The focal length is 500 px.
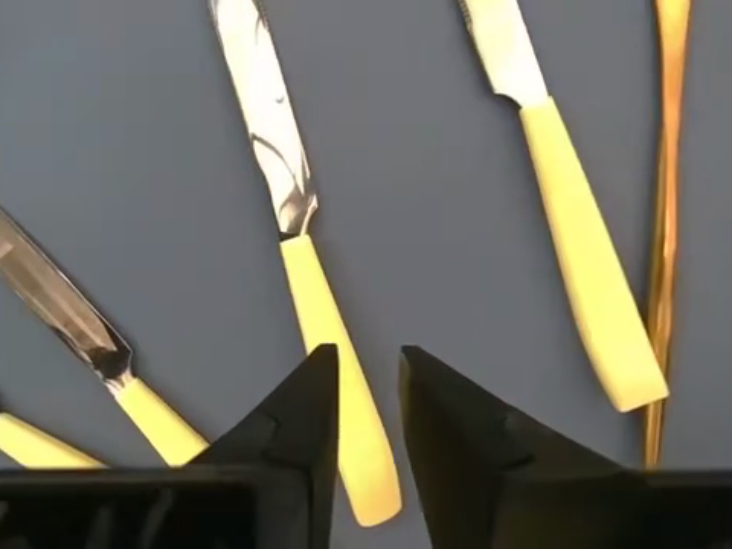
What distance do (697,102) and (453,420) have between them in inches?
6.34

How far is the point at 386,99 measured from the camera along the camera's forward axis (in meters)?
0.161

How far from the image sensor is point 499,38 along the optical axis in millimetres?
160

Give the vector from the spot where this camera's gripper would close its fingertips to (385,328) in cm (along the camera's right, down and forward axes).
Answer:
(0.6, -0.1, 6.7)

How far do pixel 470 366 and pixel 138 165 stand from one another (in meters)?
0.135

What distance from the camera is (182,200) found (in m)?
0.160

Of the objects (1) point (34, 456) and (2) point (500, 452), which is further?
(1) point (34, 456)

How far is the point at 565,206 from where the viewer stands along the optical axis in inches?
6.55

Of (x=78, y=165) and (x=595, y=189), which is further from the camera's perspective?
(x=595, y=189)

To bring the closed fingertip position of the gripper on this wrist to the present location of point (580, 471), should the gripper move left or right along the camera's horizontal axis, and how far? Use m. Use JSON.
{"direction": "right", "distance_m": 0.024}

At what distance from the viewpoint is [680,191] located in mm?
179

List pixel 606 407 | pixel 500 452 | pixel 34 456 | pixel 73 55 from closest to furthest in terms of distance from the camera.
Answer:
pixel 500 452
pixel 73 55
pixel 34 456
pixel 606 407

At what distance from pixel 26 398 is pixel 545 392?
190 millimetres

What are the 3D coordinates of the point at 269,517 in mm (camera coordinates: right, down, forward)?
(-7, 18, 36)

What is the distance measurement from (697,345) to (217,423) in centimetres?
18.0

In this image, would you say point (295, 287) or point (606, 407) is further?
point (606, 407)

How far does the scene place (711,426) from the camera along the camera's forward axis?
0.657ft

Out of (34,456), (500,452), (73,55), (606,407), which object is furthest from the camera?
(606,407)

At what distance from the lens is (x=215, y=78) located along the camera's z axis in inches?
6.04

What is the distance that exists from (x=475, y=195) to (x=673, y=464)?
135 mm

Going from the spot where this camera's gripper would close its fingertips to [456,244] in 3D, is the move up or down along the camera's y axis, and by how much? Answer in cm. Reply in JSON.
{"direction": "up", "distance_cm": 3.0}

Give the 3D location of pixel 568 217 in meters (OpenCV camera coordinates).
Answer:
(0.065, -0.019, 0.167)

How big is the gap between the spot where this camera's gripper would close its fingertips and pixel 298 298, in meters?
0.060

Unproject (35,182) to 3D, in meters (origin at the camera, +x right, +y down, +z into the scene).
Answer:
(-0.108, -0.030, 0.153)

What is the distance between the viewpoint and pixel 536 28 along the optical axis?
0.162 meters

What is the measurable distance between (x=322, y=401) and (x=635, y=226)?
14.8cm

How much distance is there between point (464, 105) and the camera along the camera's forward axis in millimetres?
164
